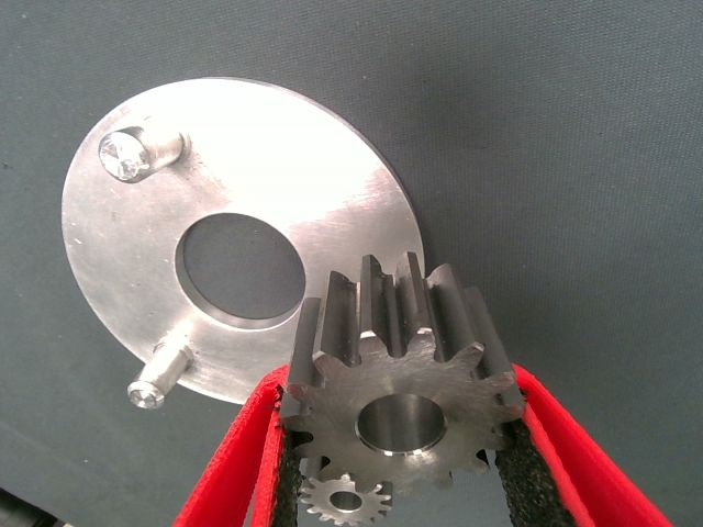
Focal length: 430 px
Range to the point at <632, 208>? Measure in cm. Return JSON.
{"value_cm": 13.6}
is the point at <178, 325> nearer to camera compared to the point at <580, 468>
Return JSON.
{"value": false}
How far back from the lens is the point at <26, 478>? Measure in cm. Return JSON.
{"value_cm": 24.2}
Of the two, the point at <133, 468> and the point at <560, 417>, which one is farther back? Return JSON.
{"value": "point at <133, 468>"}
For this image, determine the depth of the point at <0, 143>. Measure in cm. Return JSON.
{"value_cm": 14.4}
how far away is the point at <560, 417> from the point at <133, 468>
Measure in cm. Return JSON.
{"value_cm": 23.4}
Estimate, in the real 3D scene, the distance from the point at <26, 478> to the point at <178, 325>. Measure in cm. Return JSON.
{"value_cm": 17.2}
